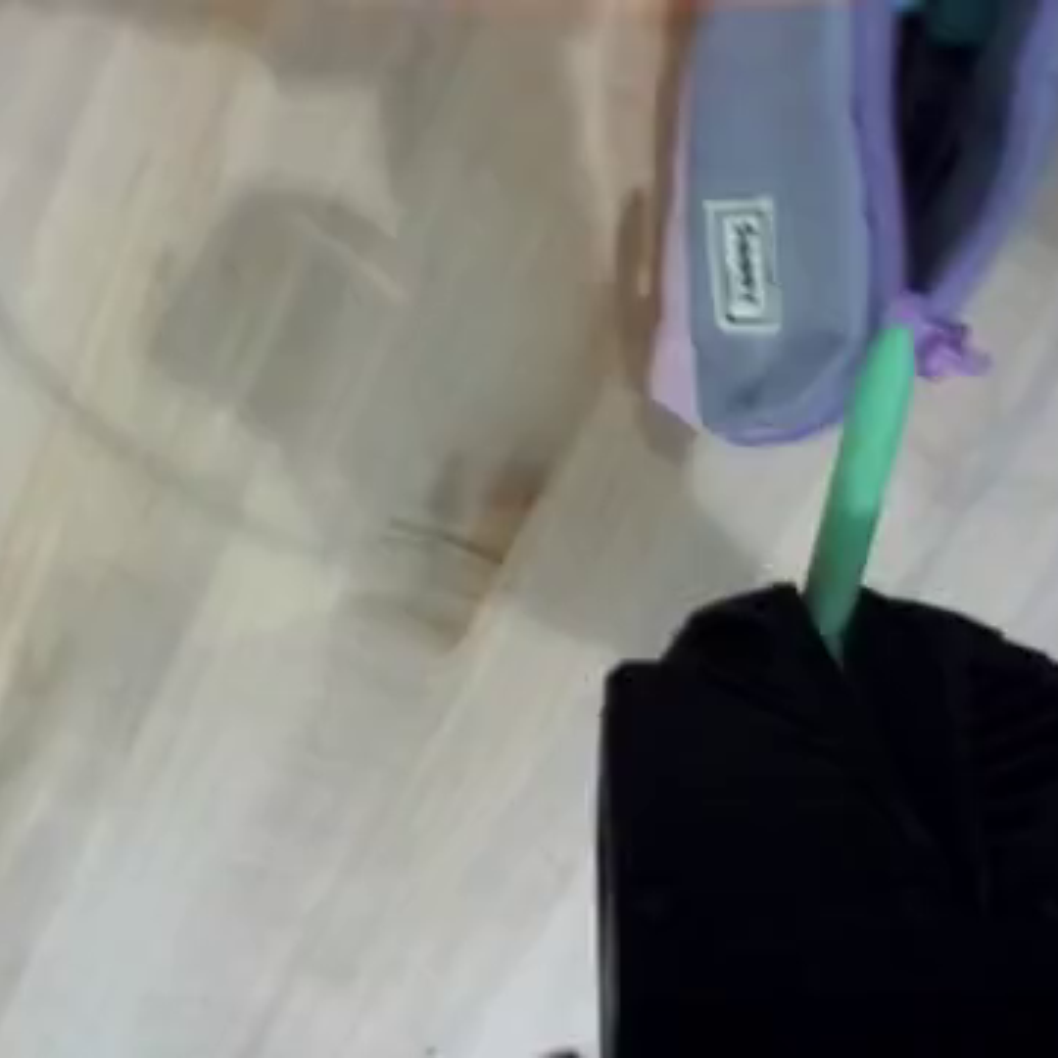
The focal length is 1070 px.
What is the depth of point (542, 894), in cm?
44.6
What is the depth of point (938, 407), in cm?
40.4
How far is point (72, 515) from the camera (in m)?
0.361
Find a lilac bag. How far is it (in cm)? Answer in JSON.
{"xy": [874, 116], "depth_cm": 27.0}
